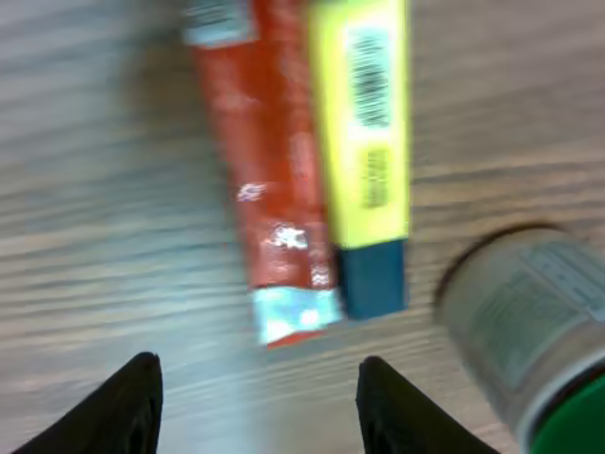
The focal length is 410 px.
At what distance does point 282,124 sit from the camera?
113 mm

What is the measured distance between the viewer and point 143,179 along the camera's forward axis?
0.126m

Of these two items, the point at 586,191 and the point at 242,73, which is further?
the point at 586,191

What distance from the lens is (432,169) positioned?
0.147 meters

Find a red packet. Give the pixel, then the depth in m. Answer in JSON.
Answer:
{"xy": [274, 164], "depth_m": 0.118}

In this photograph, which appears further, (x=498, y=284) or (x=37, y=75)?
(x=498, y=284)

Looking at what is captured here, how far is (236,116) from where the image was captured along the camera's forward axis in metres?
0.110

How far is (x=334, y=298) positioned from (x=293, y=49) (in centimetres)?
8.3

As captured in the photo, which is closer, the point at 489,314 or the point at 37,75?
the point at 37,75

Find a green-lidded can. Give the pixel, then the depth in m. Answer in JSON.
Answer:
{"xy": [551, 329], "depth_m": 0.131}

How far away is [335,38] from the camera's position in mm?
104

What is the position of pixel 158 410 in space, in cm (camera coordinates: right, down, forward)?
(-3.3, 4.2, 9.0)

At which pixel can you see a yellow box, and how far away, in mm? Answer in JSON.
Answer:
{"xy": [369, 126], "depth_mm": 116}

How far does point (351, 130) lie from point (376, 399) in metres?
0.070

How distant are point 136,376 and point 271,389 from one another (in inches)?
4.84

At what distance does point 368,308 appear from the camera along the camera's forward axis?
150mm

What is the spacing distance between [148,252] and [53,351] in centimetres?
6.1

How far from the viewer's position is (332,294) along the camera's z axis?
146 millimetres

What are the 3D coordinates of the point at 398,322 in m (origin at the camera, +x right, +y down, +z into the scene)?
(0.041, 0.041, 0.183)

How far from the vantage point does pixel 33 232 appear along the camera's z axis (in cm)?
12.7
